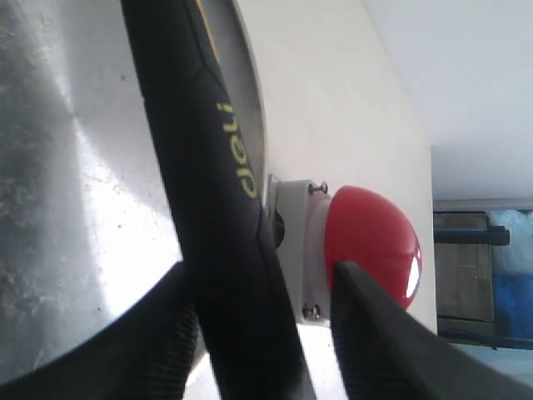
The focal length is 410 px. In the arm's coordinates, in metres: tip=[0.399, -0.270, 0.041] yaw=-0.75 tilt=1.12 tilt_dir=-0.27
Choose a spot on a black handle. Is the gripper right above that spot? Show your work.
Black handle: pixel (209, 167)
Spot straight below the gripper: (127, 275)
Offset right in the image: about -0.036 m (measured parallel to the ground, though from here the point appears right of the landing spot)
Offset up in the image: about 0.032 m
Image right, in the arm's axes = (cos(yaw), sin(yaw)) = (cos(-0.75), sin(-0.75)) = (0.732, -0.682)
Image up, in the arm's axes = (-sin(yaw), cos(yaw)) = (0.682, 0.732)
Move = offset right * image right + offset up * image up = -0.036 * (0.732, -0.682) + 0.032 * (0.682, 0.732) = (-0.005, 0.048) m
Target = tip + move = (0.399, -0.270) + (-0.005, 0.048) = (0.394, -0.222) m
Length of the move = sqrt((-0.005)^2 + 0.048^2) = 0.048 m
Lined up (within 0.02 m)? 0.048 >= 0.02, so no
